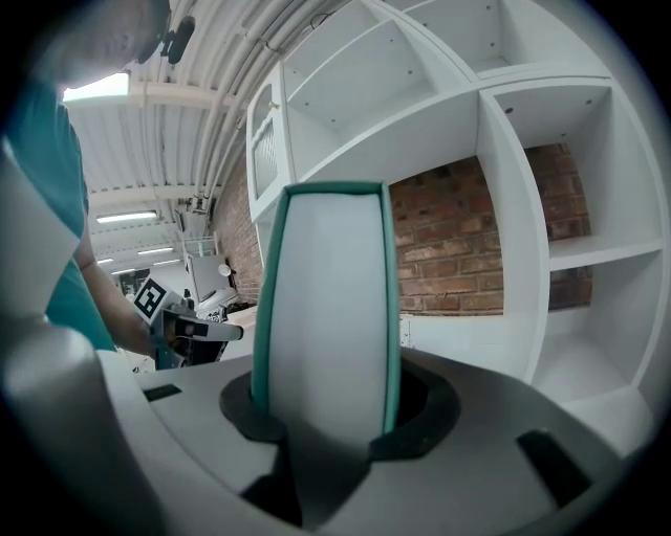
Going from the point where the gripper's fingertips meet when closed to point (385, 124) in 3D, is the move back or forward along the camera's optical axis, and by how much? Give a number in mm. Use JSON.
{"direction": "forward", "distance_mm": 95}

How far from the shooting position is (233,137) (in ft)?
3.84

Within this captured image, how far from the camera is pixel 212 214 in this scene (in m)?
2.84

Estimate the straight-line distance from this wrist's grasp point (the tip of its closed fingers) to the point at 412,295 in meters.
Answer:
0.50

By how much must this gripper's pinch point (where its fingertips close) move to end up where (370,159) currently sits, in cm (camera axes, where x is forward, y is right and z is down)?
(19.6, 7.5, -28.9)

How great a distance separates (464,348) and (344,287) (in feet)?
1.58

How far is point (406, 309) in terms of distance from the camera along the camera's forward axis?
0.56 m

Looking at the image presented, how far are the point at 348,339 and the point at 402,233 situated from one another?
52.1 cm

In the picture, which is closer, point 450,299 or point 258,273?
point 450,299

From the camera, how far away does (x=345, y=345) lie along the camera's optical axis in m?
0.07

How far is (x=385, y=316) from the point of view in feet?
0.23

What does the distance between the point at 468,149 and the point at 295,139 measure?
45.1cm

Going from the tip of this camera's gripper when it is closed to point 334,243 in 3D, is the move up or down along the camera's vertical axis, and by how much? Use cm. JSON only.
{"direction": "up", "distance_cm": 6.5}

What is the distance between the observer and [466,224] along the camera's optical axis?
384 mm

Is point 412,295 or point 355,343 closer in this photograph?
point 355,343

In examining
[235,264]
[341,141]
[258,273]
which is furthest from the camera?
[235,264]

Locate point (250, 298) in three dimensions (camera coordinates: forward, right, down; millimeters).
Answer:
(1745, -1073, 373)

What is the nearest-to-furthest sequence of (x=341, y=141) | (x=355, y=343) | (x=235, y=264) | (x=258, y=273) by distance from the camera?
(x=355, y=343), (x=341, y=141), (x=258, y=273), (x=235, y=264)

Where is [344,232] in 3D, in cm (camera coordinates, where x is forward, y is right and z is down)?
(7.9, 0.3, -1.8)

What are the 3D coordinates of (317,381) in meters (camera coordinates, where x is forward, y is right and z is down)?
(0.062, -0.010, 0.052)

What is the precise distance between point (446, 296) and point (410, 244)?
0.21 m

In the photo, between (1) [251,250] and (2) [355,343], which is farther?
(1) [251,250]

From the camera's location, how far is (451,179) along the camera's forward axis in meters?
0.38

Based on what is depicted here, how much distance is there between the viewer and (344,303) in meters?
0.07

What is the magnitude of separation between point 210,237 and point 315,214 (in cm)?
333.8

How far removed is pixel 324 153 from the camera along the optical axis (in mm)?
450

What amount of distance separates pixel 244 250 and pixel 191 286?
116.3 cm
